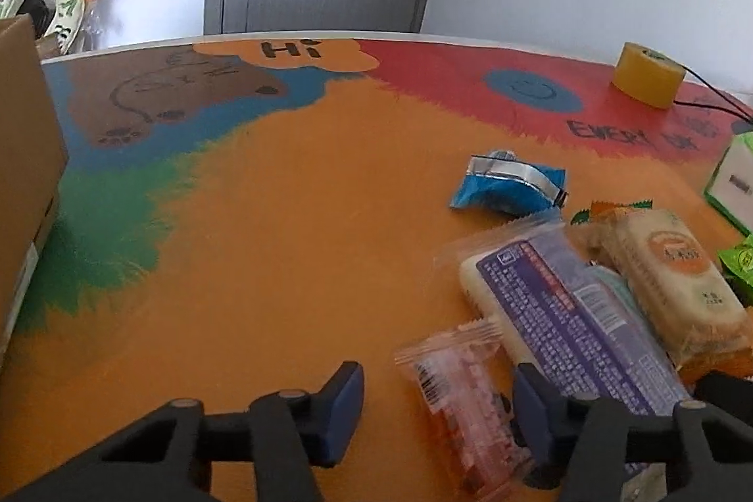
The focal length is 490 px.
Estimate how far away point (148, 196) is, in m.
0.217
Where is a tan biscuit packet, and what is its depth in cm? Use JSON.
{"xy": [680, 279], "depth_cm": 18.3}
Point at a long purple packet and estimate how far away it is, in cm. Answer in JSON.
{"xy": [569, 319], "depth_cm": 17.5}
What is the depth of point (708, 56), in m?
0.791
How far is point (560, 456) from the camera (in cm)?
9.9
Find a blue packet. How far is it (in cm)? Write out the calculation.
Location: (506, 191)
Opposite edges: (464, 177), (566, 193)
Apparent size = sqrt((566 - 464)^2 + (193 - 177)^2) = 103 px
Real size ≈ 5.7 cm
Depth = focal length * real size / apparent size = 490 * 5.7 / 103 = 27.1 cm
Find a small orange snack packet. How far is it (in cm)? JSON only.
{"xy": [467, 404], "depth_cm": 15.0}
